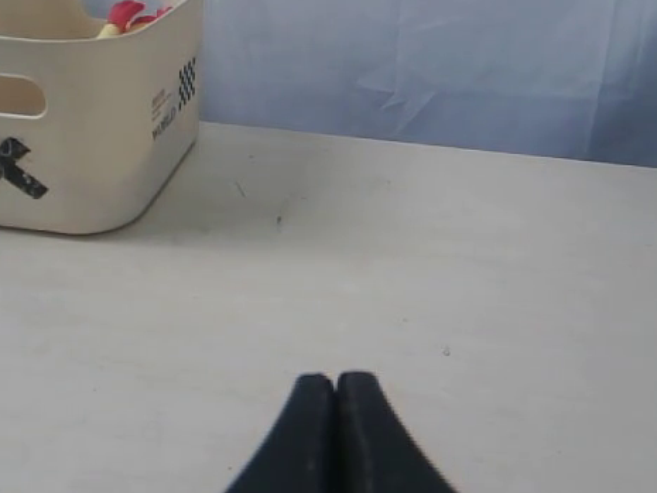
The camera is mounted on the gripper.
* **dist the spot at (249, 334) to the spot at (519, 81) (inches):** 19
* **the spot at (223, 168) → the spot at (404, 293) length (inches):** 9
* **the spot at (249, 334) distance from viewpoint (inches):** 16
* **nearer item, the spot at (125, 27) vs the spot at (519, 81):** spot at (125, 27)
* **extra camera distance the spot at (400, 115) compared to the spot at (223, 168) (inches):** 8
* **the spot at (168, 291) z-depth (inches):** 18
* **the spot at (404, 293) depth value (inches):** 18
